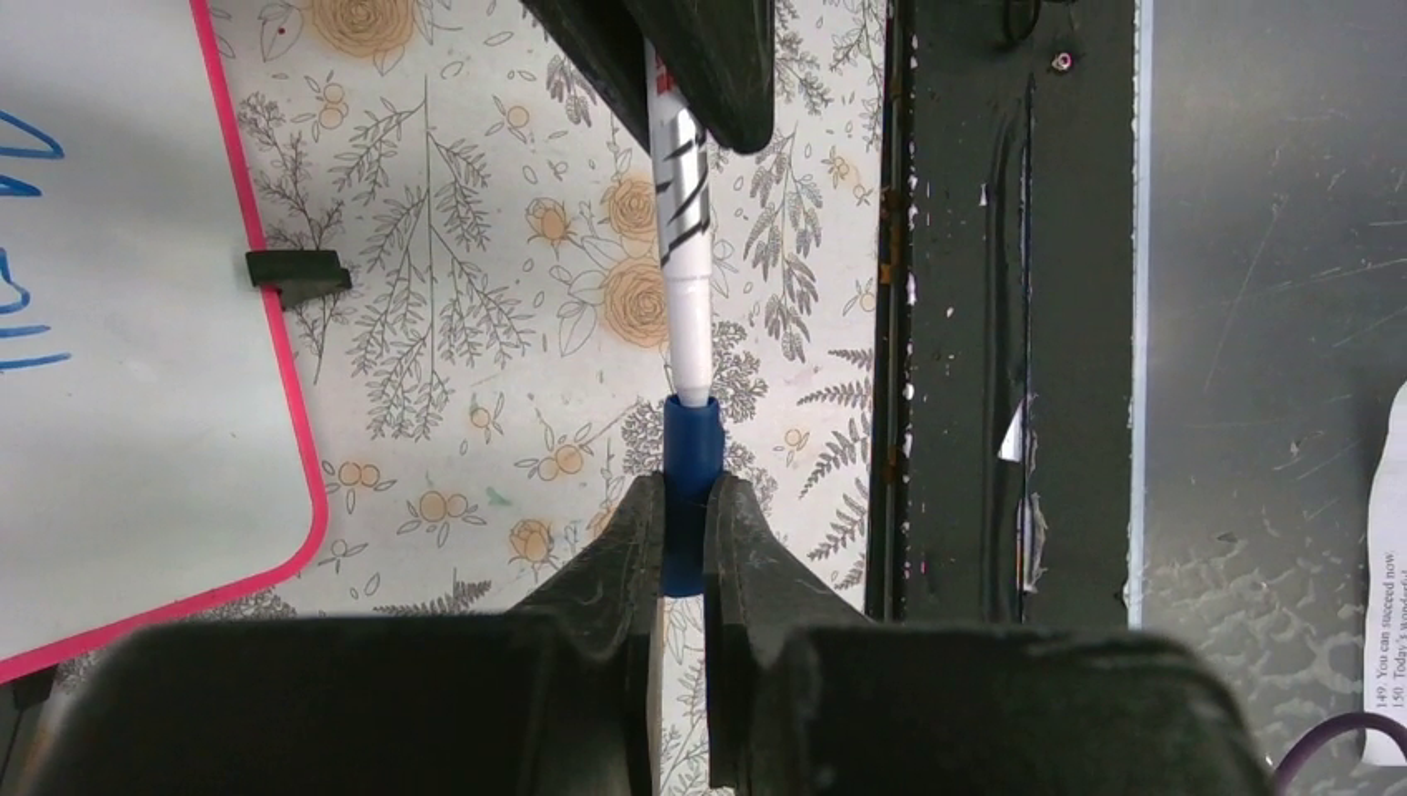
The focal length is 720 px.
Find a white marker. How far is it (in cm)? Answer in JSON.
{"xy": [676, 133], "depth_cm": 12.4}
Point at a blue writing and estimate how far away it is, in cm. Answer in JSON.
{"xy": [50, 153], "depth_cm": 22.1}
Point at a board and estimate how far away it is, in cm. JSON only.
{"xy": [163, 501], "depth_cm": 23.0}
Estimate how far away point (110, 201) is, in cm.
23.2
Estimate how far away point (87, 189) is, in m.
0.228
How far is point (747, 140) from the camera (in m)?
0.131
